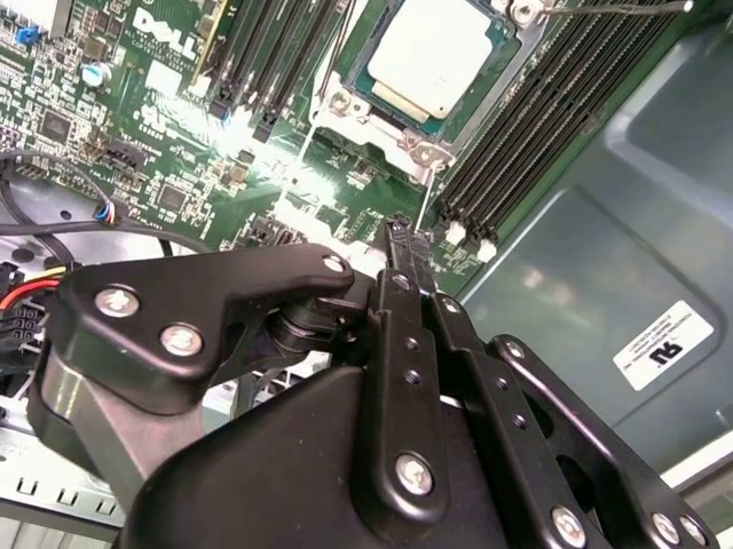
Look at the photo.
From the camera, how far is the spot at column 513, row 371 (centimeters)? 11.5 centimetres.
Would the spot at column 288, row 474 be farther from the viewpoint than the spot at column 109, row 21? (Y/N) N.
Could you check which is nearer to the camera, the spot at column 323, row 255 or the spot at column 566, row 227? The spot at column 323, row 255.
